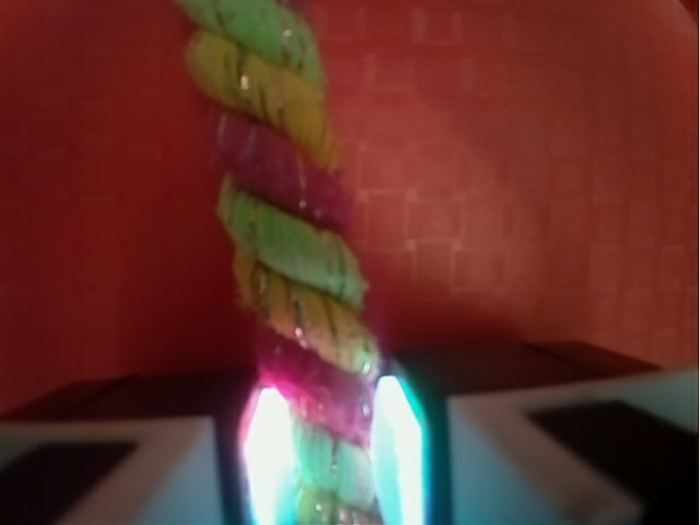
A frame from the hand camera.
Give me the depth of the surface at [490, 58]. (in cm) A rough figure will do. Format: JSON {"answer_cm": 6}
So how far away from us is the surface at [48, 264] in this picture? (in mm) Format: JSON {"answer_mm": 61}
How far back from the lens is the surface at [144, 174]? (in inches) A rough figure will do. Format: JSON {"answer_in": 2}
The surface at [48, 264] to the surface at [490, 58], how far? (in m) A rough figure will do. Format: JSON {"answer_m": 0.09}
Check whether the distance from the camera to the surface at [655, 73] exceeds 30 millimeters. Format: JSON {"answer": true}
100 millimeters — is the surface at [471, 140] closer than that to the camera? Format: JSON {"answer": true}
